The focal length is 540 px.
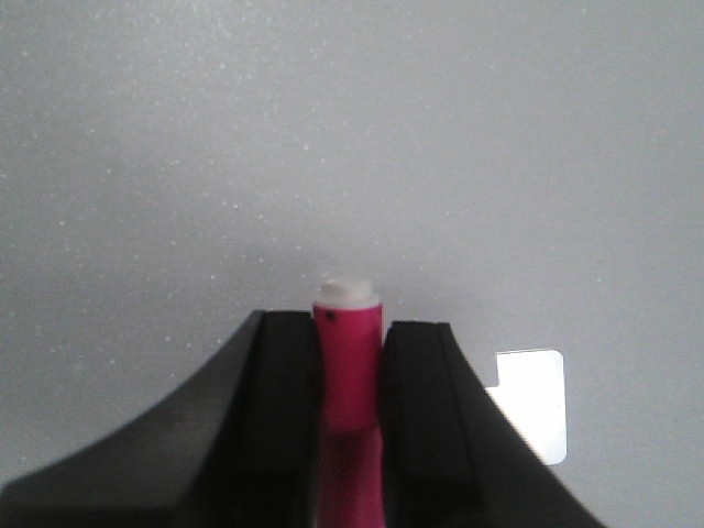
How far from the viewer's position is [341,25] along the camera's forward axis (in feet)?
0.396

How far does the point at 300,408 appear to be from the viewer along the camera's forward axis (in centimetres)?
8.4

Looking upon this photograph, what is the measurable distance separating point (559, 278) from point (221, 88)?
0.303 ft

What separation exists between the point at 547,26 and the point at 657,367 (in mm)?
89

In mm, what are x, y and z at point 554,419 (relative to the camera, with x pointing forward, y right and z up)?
(139, 52, -46)

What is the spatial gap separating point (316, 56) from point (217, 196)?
0.038m

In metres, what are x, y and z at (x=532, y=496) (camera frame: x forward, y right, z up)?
(0.068, 0.023, -0.032)

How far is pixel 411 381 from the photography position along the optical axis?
93mm

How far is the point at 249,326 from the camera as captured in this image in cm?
10.5

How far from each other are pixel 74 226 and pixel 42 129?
2.1cm

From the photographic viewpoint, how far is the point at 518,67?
12.6 cm

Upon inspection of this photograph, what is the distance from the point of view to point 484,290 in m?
0.133

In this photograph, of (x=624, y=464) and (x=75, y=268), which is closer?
(x=75, y=268)

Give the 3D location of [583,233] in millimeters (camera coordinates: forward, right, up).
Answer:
(134, 57, 1)

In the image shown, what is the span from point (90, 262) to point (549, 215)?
0.106 metres

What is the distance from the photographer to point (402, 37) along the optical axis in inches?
4.82

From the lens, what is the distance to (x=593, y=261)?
0.444 feet

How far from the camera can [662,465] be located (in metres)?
0.141

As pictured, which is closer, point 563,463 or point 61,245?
point 61,245

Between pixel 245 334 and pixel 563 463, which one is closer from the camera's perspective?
pixel 245 334

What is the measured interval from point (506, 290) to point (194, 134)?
3.25 inches
